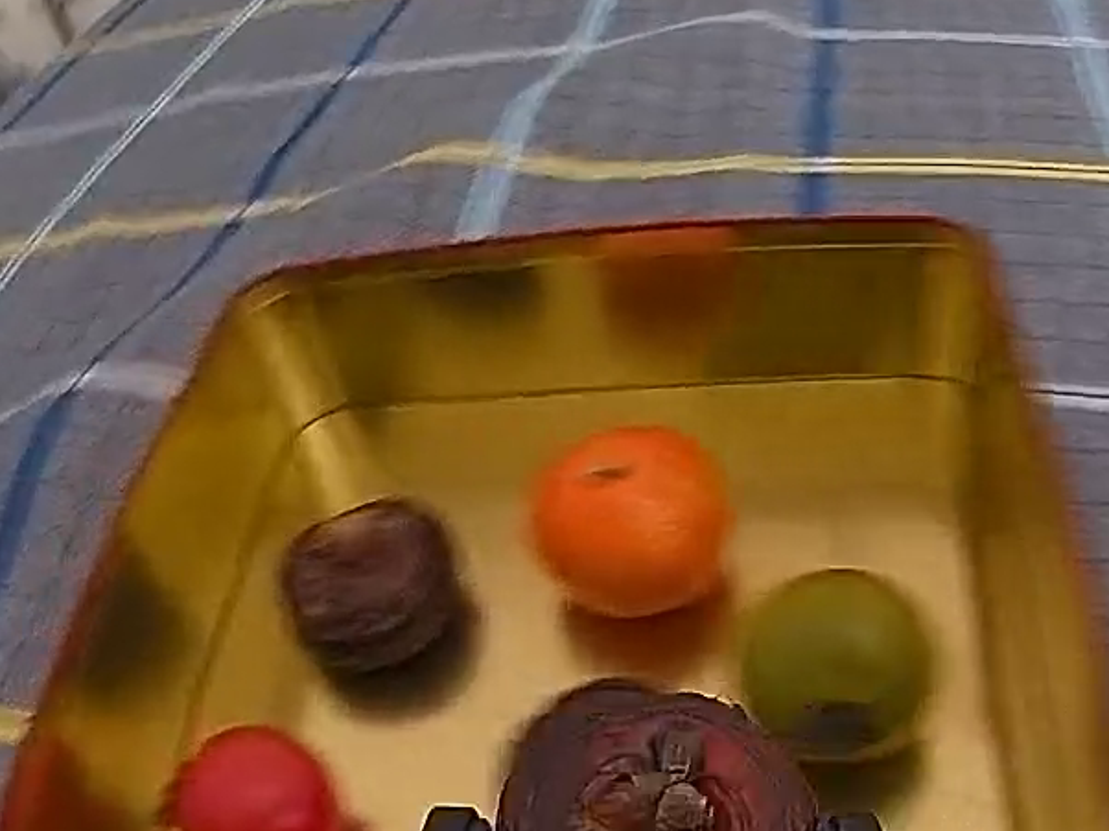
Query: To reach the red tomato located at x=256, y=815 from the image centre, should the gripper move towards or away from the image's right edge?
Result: away from
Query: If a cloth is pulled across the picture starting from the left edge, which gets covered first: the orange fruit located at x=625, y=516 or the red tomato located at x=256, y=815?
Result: the red tomato
